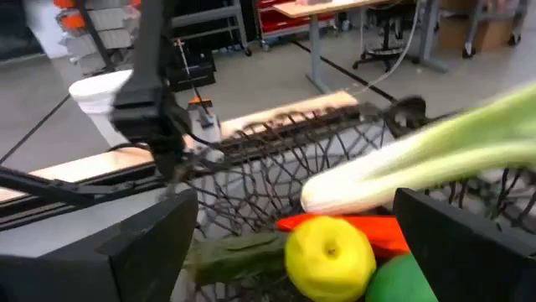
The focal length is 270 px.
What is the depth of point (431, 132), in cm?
24.1
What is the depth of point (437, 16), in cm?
253.1
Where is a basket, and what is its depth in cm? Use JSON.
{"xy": [281, 149], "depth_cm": 44.3}
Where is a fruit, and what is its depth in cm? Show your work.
Pixel: (330, 261)
Endpoints: (285, 259), (374, 259)
Size in pixels = 374 - 285 = 89 px
Real size ≈ 6.9 cm
Depth = focal length × real size / size in pixels = 270 × 6.9 / 89 = 20.9 cm
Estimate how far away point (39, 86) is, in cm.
373.7
